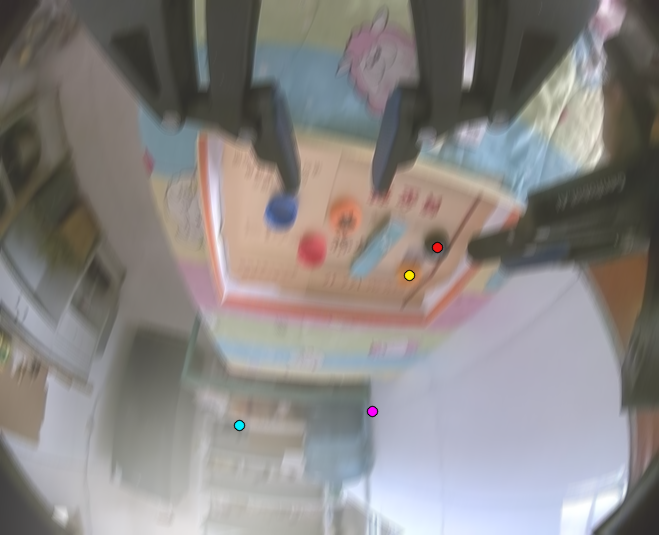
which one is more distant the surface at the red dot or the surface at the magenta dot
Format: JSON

{"answer": "surface at the magenta dot"}

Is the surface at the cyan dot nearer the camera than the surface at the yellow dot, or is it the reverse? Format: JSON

{"answer": "surface at the yellow dot"}

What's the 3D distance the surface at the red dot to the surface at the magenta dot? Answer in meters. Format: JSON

{"answer_m": 0.897}

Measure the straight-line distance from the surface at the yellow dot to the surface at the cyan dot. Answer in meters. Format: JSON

{"answer_m": 2.113}

